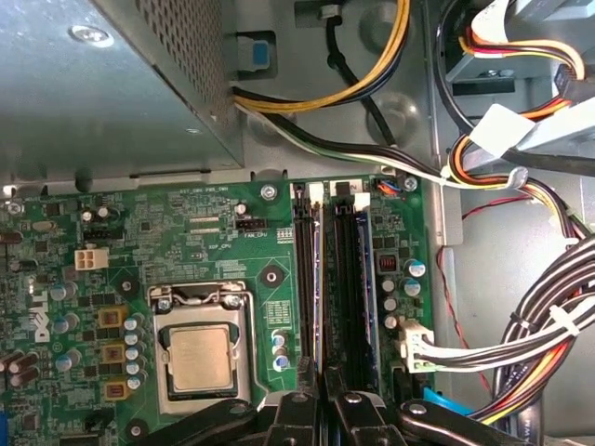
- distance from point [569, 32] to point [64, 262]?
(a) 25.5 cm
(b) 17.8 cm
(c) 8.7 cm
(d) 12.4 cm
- (a)
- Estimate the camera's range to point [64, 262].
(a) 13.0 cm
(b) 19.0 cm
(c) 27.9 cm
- (b)
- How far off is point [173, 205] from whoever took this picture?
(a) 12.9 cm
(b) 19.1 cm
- (b)
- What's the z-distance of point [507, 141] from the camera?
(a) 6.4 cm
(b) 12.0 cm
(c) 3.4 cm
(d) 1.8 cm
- (b)
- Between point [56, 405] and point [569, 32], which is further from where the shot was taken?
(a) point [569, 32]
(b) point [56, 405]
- (b)
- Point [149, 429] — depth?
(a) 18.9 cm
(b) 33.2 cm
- (a)
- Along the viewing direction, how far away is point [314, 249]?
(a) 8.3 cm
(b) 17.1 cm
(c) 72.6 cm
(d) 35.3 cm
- (b)
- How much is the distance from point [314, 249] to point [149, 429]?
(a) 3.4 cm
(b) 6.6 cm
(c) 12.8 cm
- (c)
